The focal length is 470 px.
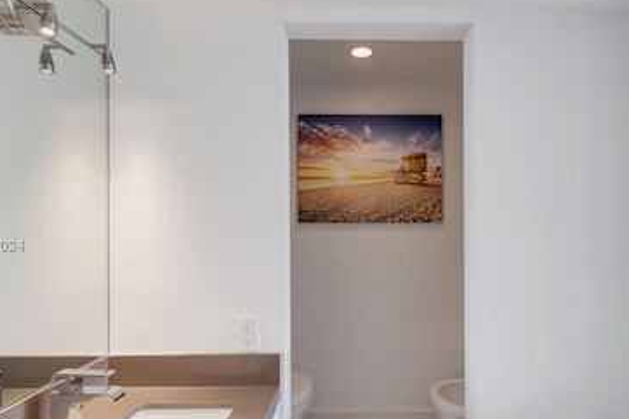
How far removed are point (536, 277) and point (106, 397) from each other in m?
1.53

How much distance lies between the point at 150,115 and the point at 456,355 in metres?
2.46

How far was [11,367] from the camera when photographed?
1.36 metres

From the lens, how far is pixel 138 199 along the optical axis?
1.80m

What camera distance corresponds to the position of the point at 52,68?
5.33 feet

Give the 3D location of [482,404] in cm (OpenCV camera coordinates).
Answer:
(63, 72, 163)

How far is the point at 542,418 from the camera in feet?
5.32

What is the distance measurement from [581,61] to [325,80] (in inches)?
70.5

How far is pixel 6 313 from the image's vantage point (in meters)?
1.38

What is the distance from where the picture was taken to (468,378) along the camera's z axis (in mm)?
1720

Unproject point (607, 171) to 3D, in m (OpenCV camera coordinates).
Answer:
(1.11, -0.14, 1.68)

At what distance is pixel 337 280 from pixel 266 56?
1.79 meters

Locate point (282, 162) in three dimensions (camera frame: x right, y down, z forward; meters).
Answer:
(-0.11, -0.17, 1.78)

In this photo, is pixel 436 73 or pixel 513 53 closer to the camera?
pixel 513 53

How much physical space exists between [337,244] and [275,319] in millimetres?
1530

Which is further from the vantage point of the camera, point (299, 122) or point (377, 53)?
point (299, 122)

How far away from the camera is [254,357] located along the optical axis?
171 cm

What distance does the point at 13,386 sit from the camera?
1.36m

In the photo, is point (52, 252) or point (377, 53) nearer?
point (52, 252)

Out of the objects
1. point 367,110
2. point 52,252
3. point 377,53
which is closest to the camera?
point 52,252

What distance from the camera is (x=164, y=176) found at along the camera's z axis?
71.1 inches

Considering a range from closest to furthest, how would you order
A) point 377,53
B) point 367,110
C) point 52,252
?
point 52,252, point 377,53, point 367,110

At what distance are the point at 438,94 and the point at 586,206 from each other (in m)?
1.73
